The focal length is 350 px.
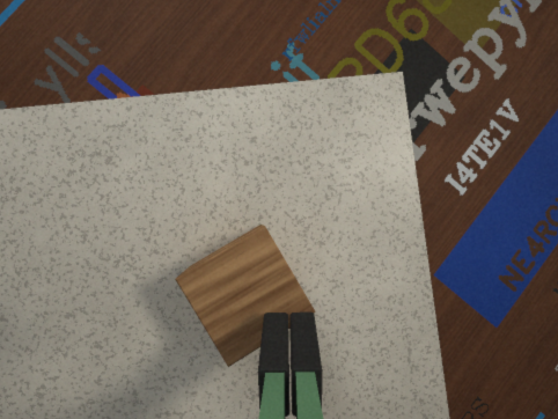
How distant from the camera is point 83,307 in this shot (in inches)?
7.12

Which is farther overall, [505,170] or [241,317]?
[505,170]

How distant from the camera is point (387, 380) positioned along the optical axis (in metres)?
0.195

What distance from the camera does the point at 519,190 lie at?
207mm

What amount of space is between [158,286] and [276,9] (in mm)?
162

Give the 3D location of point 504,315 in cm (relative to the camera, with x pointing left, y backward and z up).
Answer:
(-13.1, -20.4, -6.2)

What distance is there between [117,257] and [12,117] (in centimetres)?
8.7

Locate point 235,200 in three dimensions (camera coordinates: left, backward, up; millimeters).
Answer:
(23, -190, 5)

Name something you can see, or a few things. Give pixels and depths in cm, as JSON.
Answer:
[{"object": "cube", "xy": [242, 292], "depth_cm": 14.7}]

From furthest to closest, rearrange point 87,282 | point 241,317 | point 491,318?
point 491,318 → point 87,282 → point 241,317

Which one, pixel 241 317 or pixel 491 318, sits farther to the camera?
pixel 491 318

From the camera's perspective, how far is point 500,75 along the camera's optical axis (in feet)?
0.683

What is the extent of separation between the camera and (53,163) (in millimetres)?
181

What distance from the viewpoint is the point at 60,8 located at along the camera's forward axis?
18.5cm

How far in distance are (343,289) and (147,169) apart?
0.123 m

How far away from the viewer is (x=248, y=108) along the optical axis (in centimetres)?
19.2

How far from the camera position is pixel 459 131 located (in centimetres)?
20.5

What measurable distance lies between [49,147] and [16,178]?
2.2 centimetres
